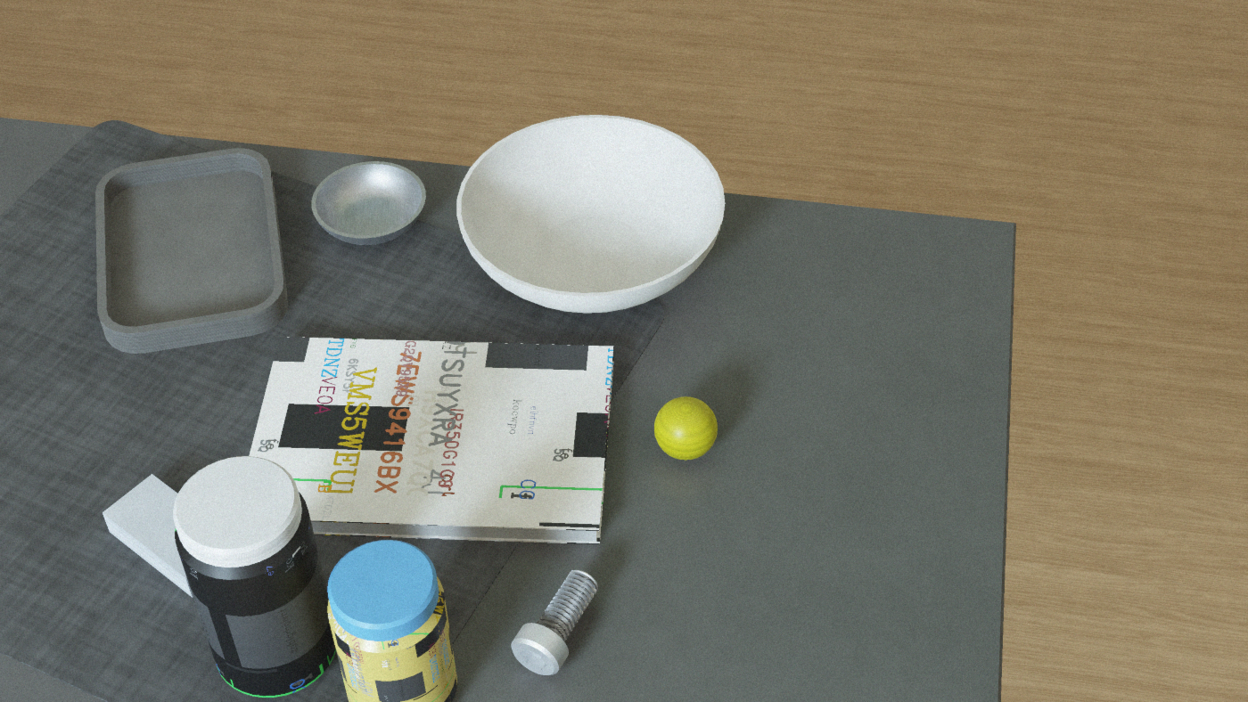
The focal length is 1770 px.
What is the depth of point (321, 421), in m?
1.123
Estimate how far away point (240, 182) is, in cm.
129.7
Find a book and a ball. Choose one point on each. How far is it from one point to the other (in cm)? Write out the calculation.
Book: pixel (442, 436), depth ≈ 111.3 cm
Ball: pixel (685, 428), depth ≈ 108.9 cm
Gap in the image plane ≈ 15.3 cm
Depth gap = 111.3 - 108.9 = 2.4 cm
Distance = √(gap in the image plane² + depth gap²) = √(15.3² + 2.4²) = 15.5 cm
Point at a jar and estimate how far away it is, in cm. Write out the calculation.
Position in the image: (255, 575)
Edge pixels: (193, 597), (318, 555)
Size in pixels = √((318 - 193)² + (597 - 555)²) = 132 px
True size ≈ 6.9 cm
Depth = focal length × true size / size in pixels = 1770 × 6.9 / 132 = 92.5 cm
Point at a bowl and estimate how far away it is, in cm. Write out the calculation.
Position in the image: (369, 202)
Edge pixels: (311, 203), (423, 203)
Size in pixels = 423 - 311 = 112 px
True size ≈ 8.0 cm
Depth = focal length × true size / size in pixels = 1770 × 8.0 / 112 = 126.4 cm
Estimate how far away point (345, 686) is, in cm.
97.8
